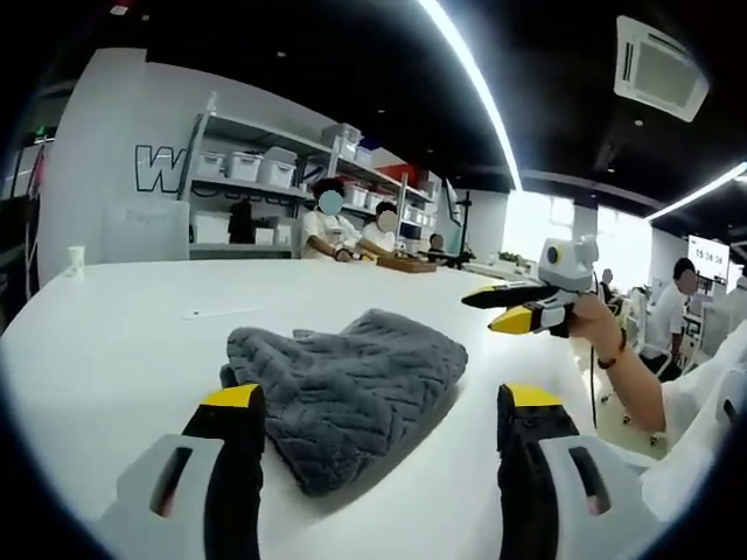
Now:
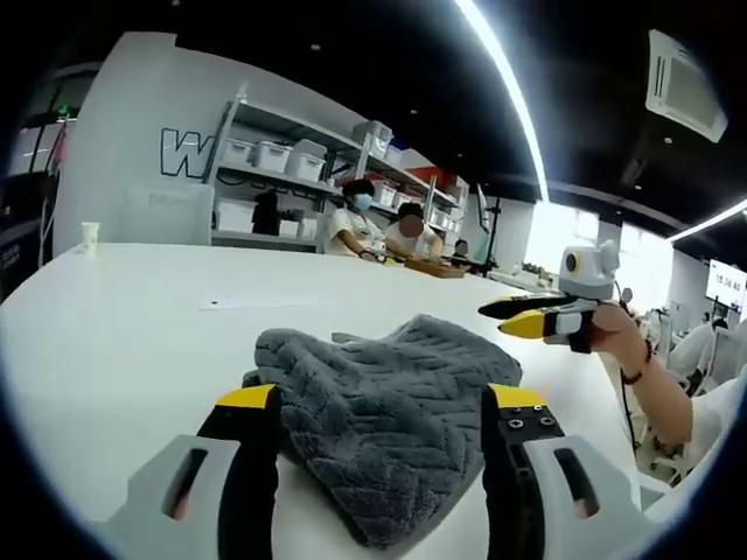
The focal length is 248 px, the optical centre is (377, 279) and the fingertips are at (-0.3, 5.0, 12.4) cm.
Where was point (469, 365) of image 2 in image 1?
[407, 350]
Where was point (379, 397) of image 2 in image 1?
[322, 376]
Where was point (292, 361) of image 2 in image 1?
[253, 350]
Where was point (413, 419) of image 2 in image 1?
[347, 392]
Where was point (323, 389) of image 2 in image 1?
[277, 371]
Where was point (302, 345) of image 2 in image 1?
[262, 338]
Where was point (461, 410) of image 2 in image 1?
[391, 385]
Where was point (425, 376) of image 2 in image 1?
[365, 359]
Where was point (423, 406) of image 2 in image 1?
[358, 382]
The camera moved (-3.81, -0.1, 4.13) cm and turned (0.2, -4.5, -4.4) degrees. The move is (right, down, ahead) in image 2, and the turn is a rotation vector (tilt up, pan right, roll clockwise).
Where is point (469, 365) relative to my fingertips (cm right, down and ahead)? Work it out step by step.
In image 1: (407, 350)
Lens distortion: too large to triangulate
Estimated depth ~ 20.0 cm
Right of the camera ~ 8.2 cm
Down from the camera ~ 7.6 cm
From the fingertips = (right, down, depth) - fingertips = (8.2, 7.6, 20.0) - (-0.3, 5.0, 12.4) = (8.5, 2.6, 7.6) cm
Would closing now pinch that exact spot? no
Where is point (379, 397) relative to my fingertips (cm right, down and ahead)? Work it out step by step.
In image 1: (322, 376)
Lens distortion: too large to triangulate
Estimated depth ~ 14.9 cm
Right of the camera ~ 0.1 cm
Down from the camera ~ 7.7 cm
From the fingertips = (right, down, depth) - fingertips = (0.1, 7.7, 14.9) - (-0.3, 5.0, 12.4) = (0.4, 2.7, 2.5) cm
Would closing now pinch that exact spot? no
